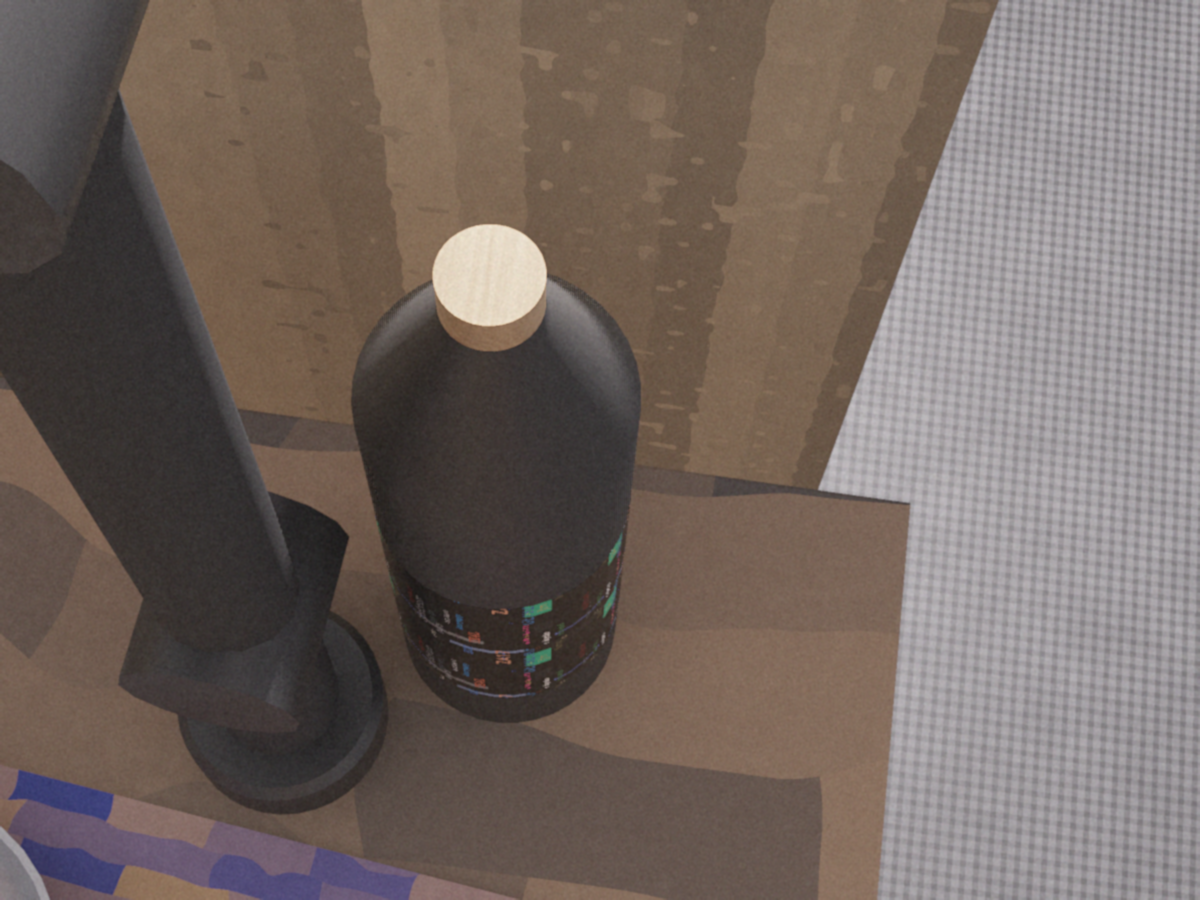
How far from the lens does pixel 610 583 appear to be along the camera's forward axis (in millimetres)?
682

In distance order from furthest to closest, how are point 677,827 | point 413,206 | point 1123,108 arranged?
point 1123,108
point 413,206
point 677,827

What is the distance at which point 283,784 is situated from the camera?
0.733 m

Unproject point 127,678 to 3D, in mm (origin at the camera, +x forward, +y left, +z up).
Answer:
(619, 152, -74)

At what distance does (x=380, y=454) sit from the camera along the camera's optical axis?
0.566m

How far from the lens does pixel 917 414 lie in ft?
6.096

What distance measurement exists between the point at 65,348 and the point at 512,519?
0.624ft

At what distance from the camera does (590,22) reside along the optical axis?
0.898m

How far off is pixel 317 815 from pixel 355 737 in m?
0.045

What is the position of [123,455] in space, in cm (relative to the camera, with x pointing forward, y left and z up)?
(45.3, 11.2, -0.1)

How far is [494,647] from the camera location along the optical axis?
0.679 m

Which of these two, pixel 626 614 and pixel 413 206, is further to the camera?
pixel 413 206

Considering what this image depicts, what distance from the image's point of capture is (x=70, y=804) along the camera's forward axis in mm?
762

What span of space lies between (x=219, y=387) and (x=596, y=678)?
1.138 ft

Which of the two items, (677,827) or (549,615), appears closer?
(549,615)

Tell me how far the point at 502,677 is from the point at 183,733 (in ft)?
0.427

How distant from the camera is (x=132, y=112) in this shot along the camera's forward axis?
3.392 feet
